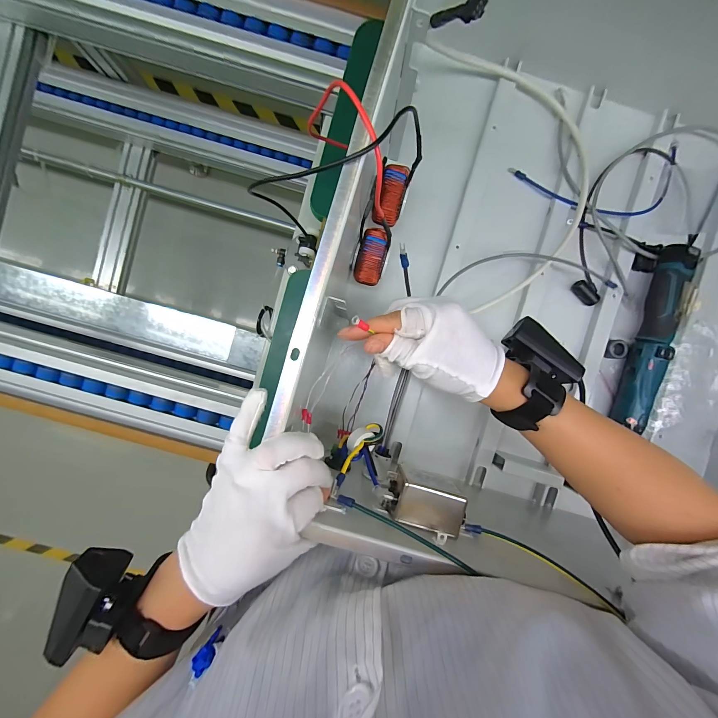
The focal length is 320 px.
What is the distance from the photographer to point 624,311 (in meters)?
0.477

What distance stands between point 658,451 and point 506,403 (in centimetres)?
12.5

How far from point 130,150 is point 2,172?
1.488ft

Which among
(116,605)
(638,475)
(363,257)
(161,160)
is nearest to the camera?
(116,605)

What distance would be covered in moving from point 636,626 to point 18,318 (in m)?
1.376

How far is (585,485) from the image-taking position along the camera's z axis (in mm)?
270

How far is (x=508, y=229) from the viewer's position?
470 millimetres

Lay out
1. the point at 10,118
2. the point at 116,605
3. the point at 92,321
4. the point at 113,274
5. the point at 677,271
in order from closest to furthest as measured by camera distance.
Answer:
1. the point at 116,605
2. the point at 677,271
3. the point at 10,118
4. the point at 92,321
5. the point at 113,274

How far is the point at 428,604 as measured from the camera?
0.209 m

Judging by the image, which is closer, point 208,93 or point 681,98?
point 681,98

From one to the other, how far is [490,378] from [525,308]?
10.81 inches

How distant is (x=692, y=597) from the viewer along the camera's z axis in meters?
0.195

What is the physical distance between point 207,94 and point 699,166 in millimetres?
1643

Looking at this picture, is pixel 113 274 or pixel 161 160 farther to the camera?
pixel 161 160

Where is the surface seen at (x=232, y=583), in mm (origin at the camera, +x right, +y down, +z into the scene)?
(-89, 158, 223)

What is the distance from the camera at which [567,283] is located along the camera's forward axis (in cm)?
47.7

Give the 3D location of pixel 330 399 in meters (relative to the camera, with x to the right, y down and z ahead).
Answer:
(-0.043, 0.061, 0.472)

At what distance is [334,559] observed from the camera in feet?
0.911

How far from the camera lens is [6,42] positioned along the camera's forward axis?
596 mm

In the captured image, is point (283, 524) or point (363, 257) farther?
point (363, 257)

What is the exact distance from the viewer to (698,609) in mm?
189

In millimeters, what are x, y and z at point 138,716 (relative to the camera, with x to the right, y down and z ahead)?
(-139, 226, 201)

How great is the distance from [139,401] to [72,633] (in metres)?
0.374
